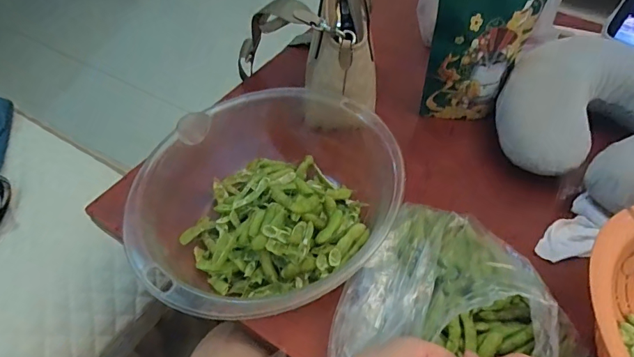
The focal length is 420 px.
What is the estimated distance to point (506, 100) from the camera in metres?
0.52

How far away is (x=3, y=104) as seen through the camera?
33.86 inches

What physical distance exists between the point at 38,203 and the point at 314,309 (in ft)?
1.95

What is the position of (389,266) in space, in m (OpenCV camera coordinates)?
(0.066, 0.081, 0.385)

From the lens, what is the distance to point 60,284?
66.2 centimetres

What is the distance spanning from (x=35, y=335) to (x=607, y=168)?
77.4 centimetres

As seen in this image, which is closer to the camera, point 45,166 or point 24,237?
point 24,237

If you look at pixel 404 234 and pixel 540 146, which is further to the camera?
pixel 540 146

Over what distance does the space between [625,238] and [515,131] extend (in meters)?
0.18

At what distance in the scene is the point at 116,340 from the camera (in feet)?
2.22

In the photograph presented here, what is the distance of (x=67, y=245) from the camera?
700mm

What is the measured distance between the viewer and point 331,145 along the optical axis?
1.625ft

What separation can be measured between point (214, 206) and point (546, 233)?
36.4 centimetres

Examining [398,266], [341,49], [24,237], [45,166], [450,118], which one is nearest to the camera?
[398,266]

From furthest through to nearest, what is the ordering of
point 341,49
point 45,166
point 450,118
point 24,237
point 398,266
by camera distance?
point 45,166, point 24,237, point 450,118, point 341,49, point 398,266

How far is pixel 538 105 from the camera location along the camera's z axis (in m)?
0.50

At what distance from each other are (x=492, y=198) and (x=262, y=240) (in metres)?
0.28

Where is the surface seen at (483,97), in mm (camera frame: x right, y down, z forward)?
(220, -106, 554)

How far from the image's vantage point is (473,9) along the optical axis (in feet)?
1.56

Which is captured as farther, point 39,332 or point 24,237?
point 24,237

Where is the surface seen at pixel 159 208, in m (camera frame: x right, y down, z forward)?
(-0.159, 0.031, 0.427)

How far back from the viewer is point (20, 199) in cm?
74.6

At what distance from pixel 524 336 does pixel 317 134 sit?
29.5cm
